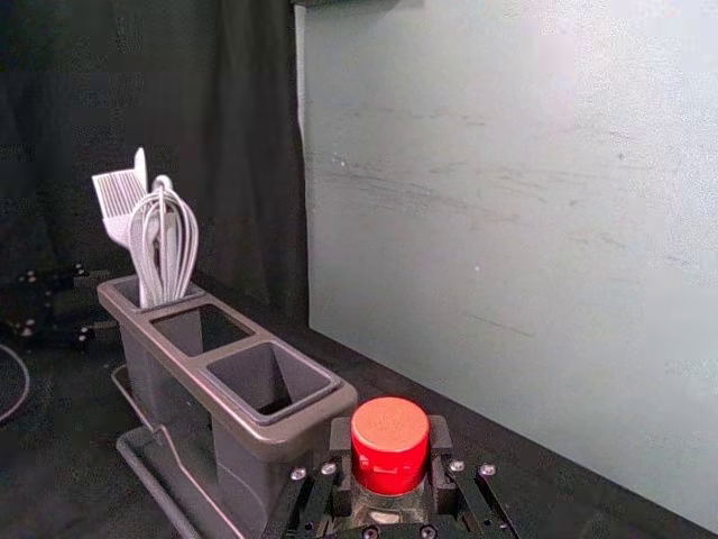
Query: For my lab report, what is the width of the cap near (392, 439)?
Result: 2.5 cm.
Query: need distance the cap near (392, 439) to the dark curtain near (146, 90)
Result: 84.8 cm.
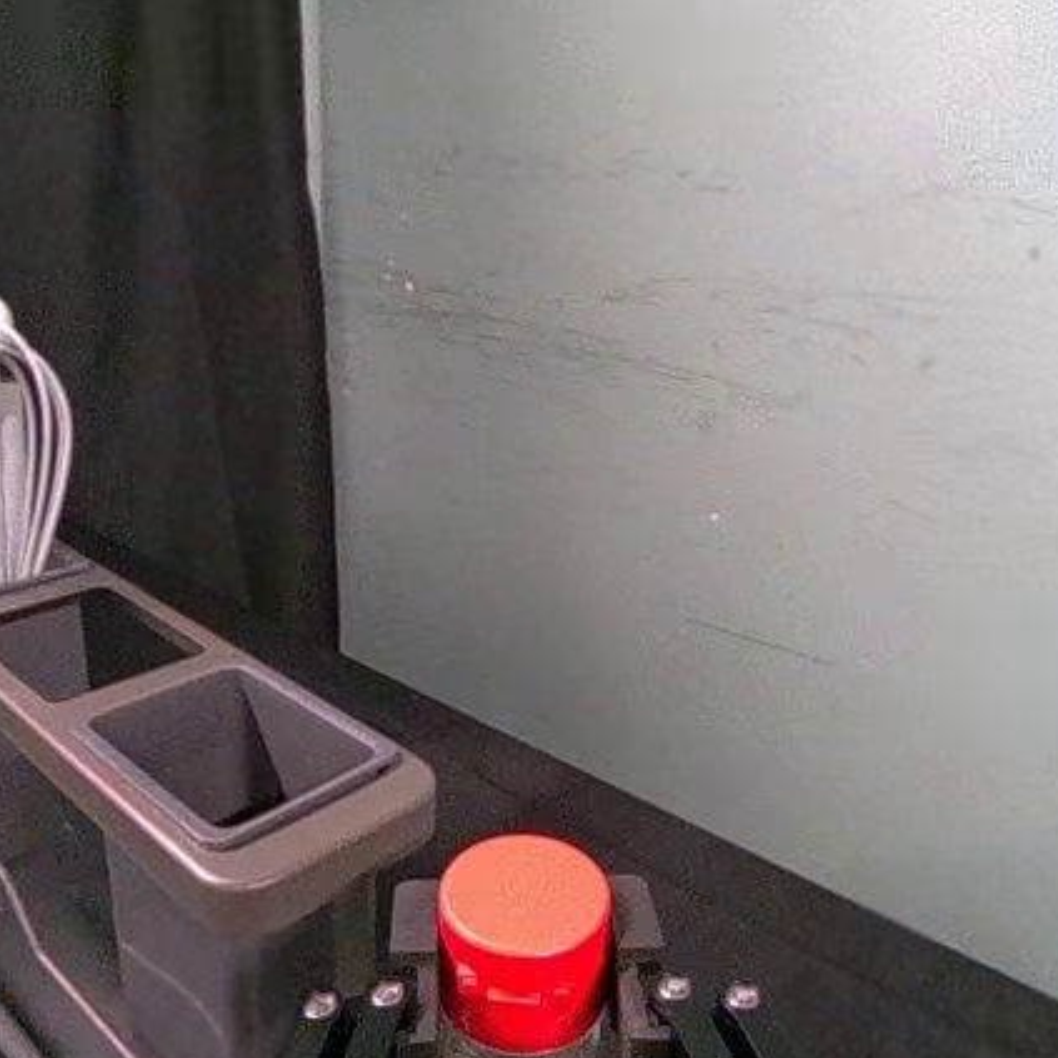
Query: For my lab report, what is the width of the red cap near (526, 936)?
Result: 2.5 cm.
